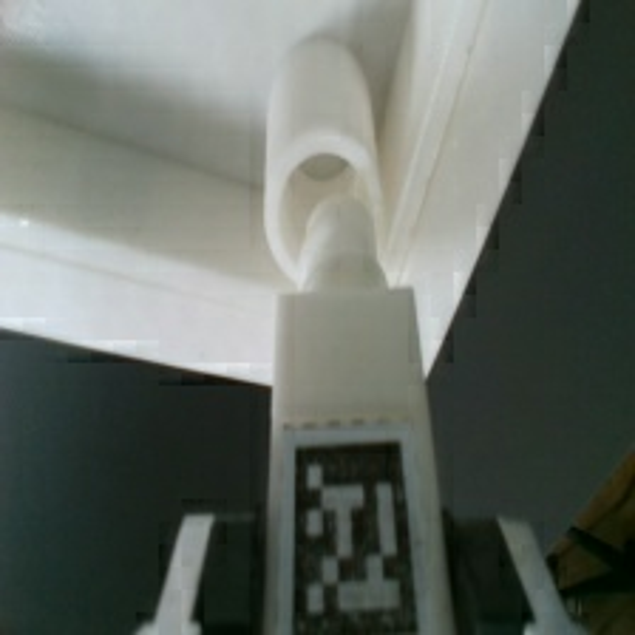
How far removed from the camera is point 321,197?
14.3cm

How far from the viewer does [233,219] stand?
14.2 cm

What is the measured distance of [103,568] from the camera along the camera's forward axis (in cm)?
26.9

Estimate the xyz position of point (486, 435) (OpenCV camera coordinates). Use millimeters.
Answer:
(82, 34, 224)

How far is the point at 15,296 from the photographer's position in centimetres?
13.4

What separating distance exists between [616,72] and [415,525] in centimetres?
12.2

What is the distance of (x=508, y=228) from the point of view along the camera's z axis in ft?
0.544

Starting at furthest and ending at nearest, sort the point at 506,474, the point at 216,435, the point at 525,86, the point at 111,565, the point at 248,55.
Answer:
1. the point at 111,565
2. the point at 506,474
3. the point at 216,435
4. the point at 248,55
5. the point at 525,86

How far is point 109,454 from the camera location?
219 millimetres

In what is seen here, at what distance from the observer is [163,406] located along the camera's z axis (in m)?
0.204

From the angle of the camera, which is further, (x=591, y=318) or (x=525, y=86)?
(x=591, y=318)

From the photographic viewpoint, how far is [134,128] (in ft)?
0.459

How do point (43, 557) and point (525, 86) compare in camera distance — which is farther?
point (43, 557)

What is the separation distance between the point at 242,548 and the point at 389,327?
0.110ft

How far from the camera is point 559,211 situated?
164 millimetres

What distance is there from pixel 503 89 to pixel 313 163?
0.058 meters

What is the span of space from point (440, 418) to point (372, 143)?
116mm

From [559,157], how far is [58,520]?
0.259 m

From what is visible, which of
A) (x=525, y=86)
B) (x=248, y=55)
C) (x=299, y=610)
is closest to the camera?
(x=299, y=610)

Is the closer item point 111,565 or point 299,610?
point 299,610

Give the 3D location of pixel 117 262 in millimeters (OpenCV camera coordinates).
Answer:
(-59, -8, 130)

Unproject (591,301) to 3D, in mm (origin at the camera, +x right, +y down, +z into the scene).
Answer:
(111, -2, 185)
